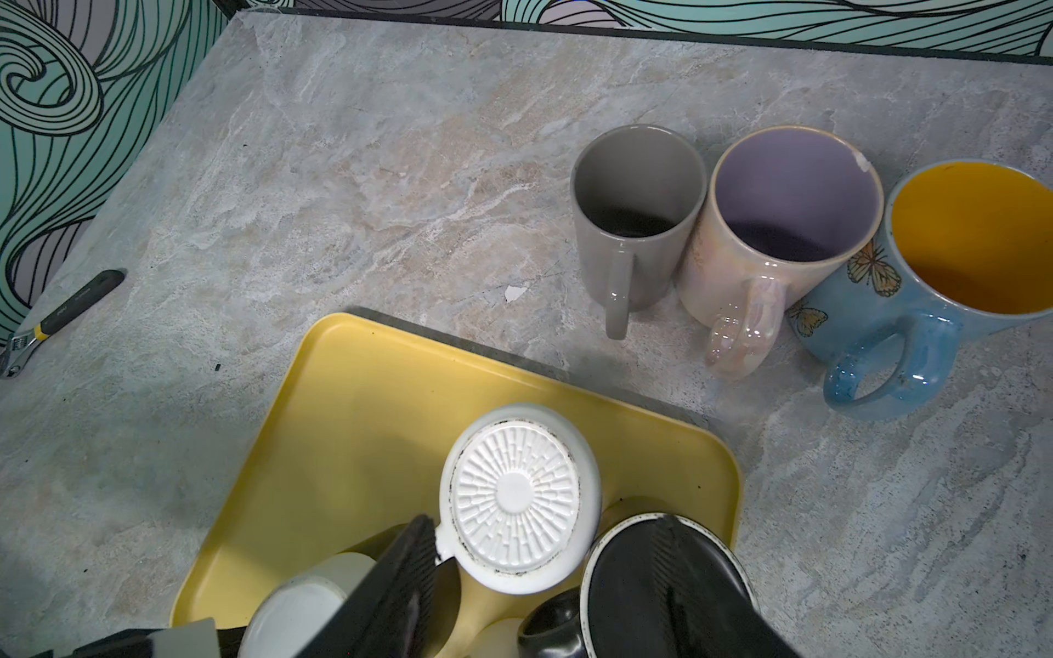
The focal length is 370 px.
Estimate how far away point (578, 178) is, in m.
0.236
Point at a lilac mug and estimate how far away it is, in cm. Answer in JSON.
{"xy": [791, 199], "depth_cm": 25.4}
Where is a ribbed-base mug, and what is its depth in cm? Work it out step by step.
Position in the image: (516, 495)
Endpoints: (439, 491), (600, 505)
Size in the image = √((600 - 439)² + (505 - 491)²) = 162 px
Physical size ≈ 8.9 cm
Distance from the camera = focal length × physical size / size in the image = 370 × 8.9 / 162 = 20.3 cm
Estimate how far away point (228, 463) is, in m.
0.330
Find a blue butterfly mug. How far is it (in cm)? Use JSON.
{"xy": [968, 239], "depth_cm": 22.0}
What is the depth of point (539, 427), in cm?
20.9
